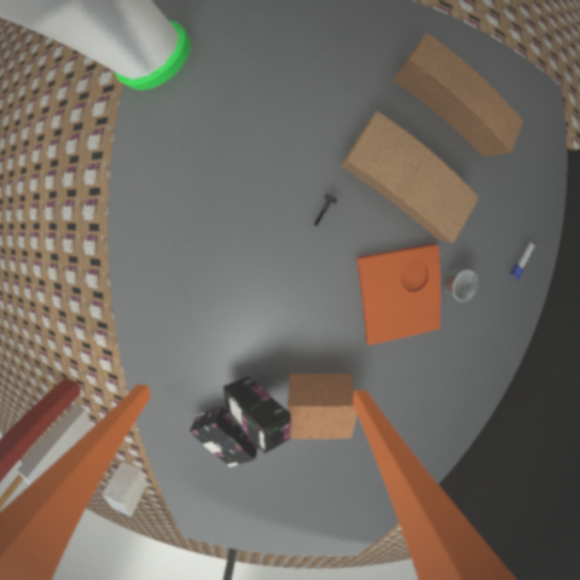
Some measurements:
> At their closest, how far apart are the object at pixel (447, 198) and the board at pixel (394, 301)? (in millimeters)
~6 millimeters.
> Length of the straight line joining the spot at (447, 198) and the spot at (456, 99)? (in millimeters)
~96 millimeters.
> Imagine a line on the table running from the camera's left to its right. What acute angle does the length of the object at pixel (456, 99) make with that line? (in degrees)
~32 deg.
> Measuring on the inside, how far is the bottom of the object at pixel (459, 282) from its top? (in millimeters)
~18 millimeters.
